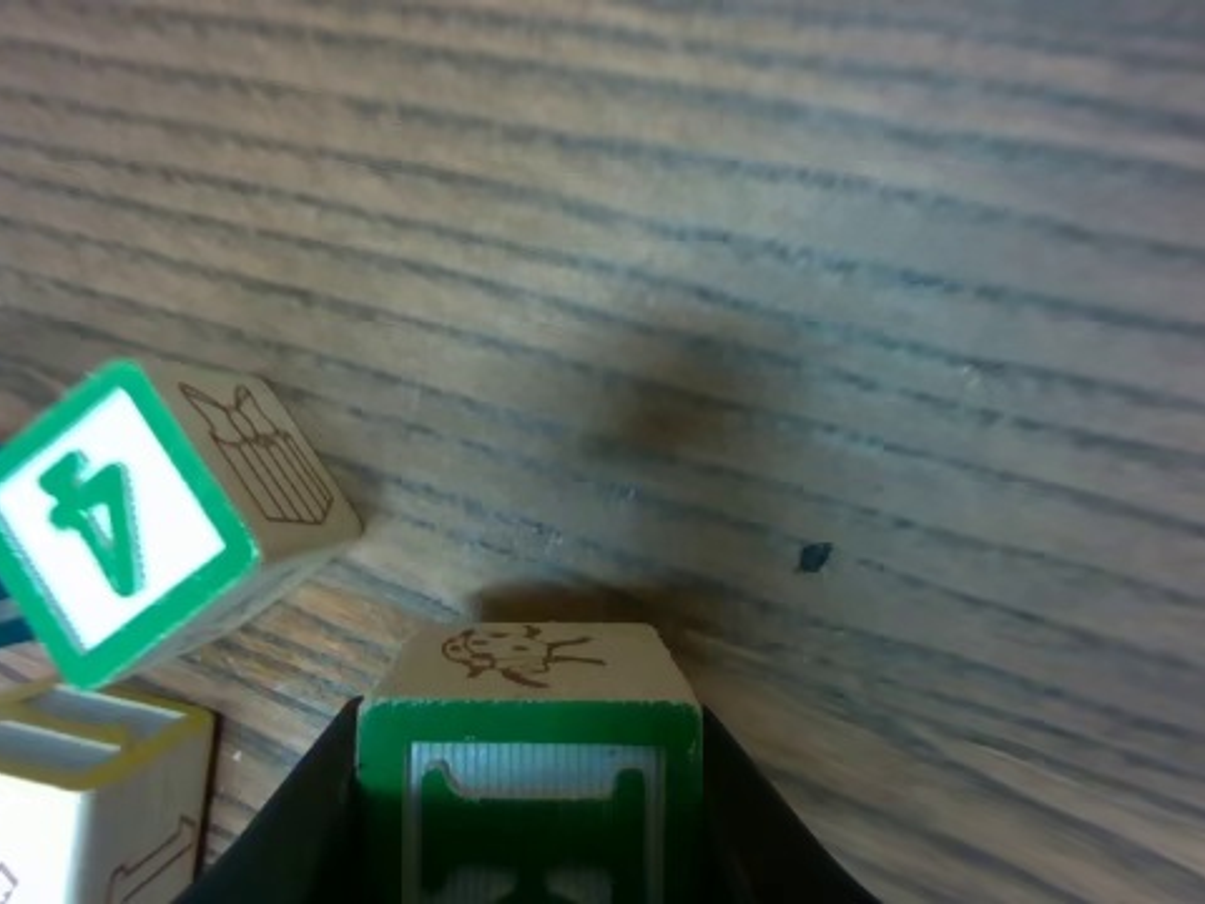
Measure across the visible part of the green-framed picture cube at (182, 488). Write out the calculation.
Actual span ≈ 4.1 cm
Opposite edges: (16, 599), (290, 417)
Apparent span = √((290 - 16)² + (599 - 417)²) = 329 px
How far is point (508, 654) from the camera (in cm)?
8.8
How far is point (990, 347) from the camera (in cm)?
10.8
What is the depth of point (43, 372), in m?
0.129
